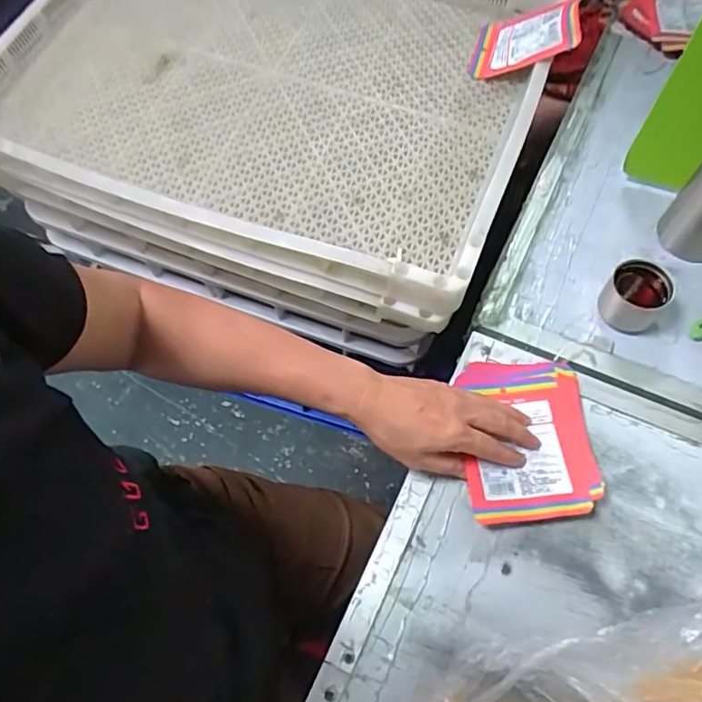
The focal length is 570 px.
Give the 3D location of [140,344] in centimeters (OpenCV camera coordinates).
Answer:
(-17.4, -0.5, 46.7)

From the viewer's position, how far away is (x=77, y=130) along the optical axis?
2.296 feet

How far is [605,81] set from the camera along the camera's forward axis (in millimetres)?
763

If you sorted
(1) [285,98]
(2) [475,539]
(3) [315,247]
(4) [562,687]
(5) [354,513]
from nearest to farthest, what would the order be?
(4) [562,687]
(2) [475,539]
(3) [315,247]
(5) [354,513]
(1) [285,98]

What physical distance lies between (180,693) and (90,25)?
0.806 meters

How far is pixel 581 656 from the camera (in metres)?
0.438

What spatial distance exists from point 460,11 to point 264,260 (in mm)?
467

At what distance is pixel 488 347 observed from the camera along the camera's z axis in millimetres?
607

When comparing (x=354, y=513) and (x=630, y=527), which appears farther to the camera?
(x=354, y=513)

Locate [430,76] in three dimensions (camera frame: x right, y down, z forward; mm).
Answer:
(102, -351, 747)

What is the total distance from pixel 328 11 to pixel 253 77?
6.21 inches

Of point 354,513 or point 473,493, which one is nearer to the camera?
point 473,493

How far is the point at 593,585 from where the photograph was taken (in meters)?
0.496

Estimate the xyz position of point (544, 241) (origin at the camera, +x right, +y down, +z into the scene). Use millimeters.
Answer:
(223, -125, 664)

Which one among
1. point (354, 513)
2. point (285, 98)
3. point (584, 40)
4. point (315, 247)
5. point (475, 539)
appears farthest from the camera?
point (584, 40)

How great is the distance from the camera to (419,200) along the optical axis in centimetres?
66.4

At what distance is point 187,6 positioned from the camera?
2.683 ft

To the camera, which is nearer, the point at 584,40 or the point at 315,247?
the point at 315,247

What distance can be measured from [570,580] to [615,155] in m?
0.506

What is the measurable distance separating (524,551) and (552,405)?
14.3cm

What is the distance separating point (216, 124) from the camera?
2.320ft

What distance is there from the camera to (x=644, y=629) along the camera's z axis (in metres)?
0.428

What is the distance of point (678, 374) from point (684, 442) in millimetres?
72
